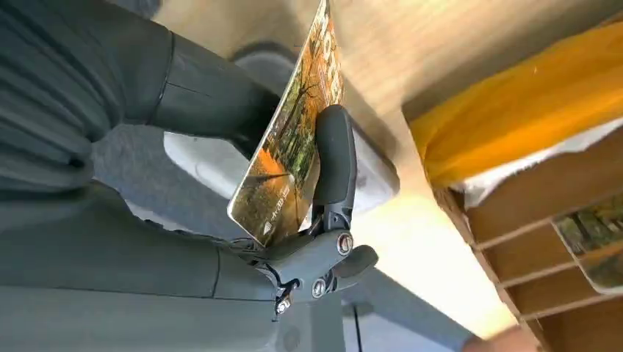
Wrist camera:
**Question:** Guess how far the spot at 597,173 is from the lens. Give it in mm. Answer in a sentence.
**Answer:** Measured from the camera, the spot at 597,173 is 128 millimeters away.

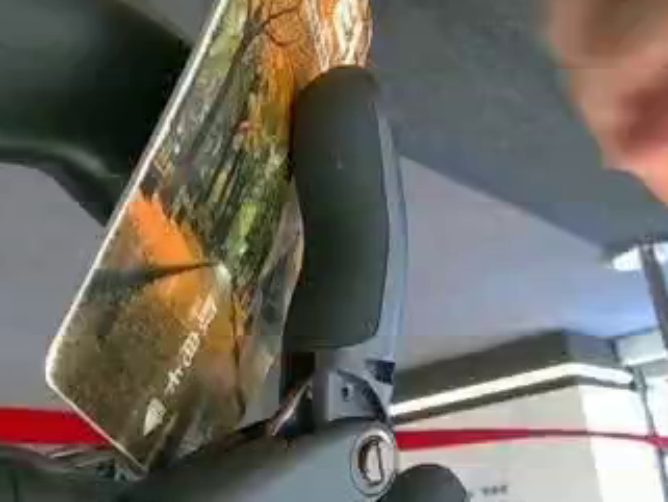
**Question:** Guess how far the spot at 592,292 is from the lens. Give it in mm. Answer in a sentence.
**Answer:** Measured from the camera, the spot at 592,292 is 4823 millimeters away.

